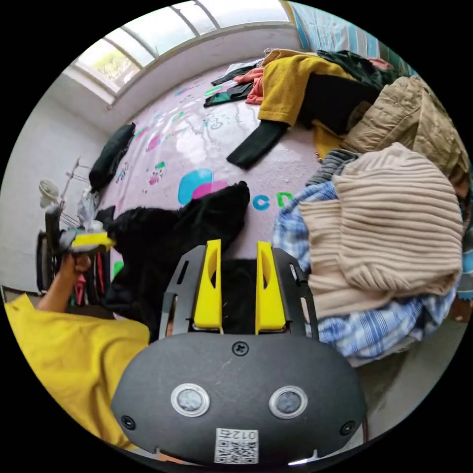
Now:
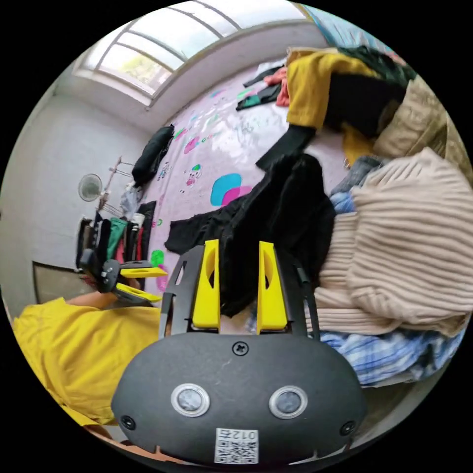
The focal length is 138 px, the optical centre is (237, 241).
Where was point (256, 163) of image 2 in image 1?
[228, 158]
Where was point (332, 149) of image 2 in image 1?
[302, 144]
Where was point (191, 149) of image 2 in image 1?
[154, 147]
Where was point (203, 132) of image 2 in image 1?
[167, 129]
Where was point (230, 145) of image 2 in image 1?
[197, 140]
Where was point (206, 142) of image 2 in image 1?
[171, 139]
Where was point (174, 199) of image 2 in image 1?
[135, 201]
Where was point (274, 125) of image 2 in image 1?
[244, 122]
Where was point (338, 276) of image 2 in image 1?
[329, 260]
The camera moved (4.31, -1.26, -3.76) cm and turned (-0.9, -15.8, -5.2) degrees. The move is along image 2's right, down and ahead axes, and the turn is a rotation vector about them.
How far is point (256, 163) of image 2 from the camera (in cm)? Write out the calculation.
Match in image 1: (228, 158)
Lens distortion: too large to triangulate
Estimated depth ~ 48.2 cm
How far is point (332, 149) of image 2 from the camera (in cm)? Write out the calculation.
Match in image 1: (302, 144)
Lens distortion: too large to triangulate
Estimated depth ~ 33.3 cm
